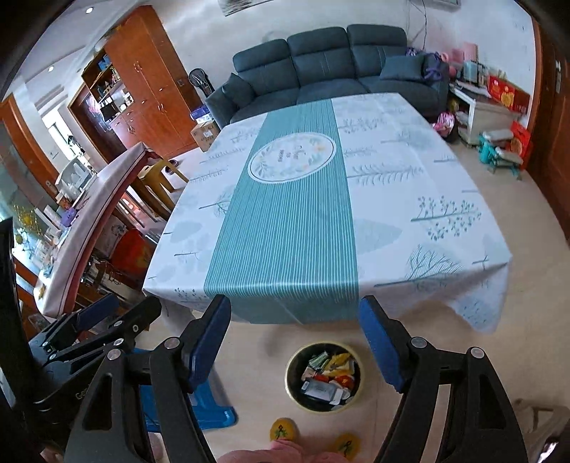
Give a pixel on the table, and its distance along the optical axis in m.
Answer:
[320,213], 0.342 m

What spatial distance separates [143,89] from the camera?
1722 millimetres

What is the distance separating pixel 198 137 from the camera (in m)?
2.172

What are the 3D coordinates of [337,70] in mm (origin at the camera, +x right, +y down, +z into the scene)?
(428, -1702, 1636)

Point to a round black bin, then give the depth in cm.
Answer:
(325, 376), 63.3 cm

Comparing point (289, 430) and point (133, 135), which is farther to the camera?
point (133, 135)

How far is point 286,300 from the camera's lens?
312 millimetres

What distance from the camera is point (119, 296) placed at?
45.91 inches

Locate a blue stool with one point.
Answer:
[210,402]

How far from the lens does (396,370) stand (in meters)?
0.069

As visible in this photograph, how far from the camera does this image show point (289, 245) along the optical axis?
0.323m

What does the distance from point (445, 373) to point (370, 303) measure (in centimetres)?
5.6

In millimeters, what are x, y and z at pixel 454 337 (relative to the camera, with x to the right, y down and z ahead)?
(678, 398, 679)

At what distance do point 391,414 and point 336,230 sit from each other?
31.93 inches

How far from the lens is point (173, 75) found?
66.76 inches

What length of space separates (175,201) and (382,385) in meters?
2.081

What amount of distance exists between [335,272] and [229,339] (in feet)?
2.873

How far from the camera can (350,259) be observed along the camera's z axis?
284mm

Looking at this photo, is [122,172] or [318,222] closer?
[318,222]

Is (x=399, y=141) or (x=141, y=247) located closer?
(x=399, y=141)
